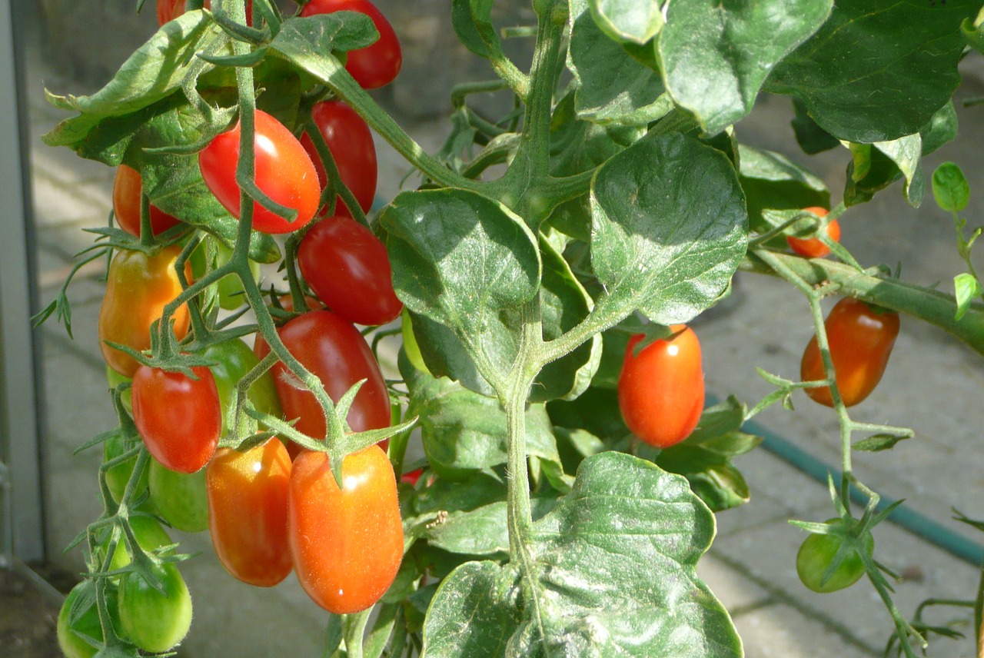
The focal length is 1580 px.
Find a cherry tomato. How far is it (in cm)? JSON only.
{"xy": [345, 528], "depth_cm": 42.3}
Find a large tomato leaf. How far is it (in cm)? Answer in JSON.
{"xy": [461, 277], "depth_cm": 42.0}
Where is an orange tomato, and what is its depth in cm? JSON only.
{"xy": [851, 351], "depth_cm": 58.6}
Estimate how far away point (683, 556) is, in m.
0.41
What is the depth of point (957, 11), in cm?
40.3
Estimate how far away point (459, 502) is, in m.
0.54
